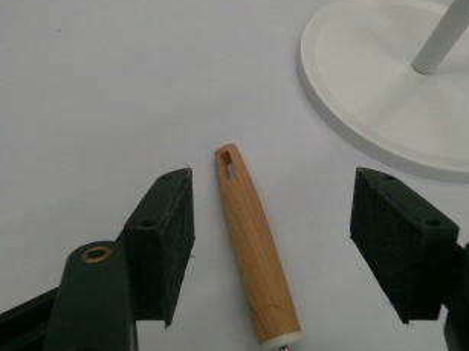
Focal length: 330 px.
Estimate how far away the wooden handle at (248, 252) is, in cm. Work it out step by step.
Physical span ≈ 2.2 cm
Endpoints: (235, 257), (274, 245)
Span in pixels = √((274 − 235)² + (257 − 245)²) = 41 px
Depth = focal length × physical span / span in pixels = 330 × 2.2 / 41 = 17.7 cm
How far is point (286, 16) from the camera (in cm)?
31.3
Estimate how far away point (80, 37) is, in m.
0.278
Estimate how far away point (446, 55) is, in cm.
28.7
